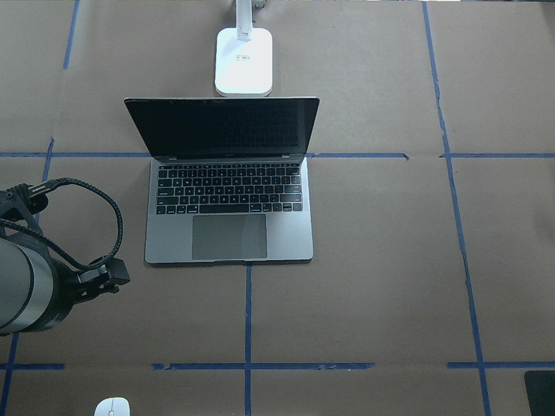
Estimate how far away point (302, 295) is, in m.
0.80
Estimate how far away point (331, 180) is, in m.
0.89
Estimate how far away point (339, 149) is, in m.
0.90
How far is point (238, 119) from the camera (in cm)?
90.3
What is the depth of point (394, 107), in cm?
94.0
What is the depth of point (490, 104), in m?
0.94
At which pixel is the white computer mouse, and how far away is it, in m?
(112, 415), 0.707 m
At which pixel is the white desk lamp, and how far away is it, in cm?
(243, 53), 96.0 cm
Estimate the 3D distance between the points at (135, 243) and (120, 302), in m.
0.11
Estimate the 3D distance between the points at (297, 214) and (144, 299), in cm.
31.8
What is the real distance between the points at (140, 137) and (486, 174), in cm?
69.3
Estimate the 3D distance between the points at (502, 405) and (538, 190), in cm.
41.2
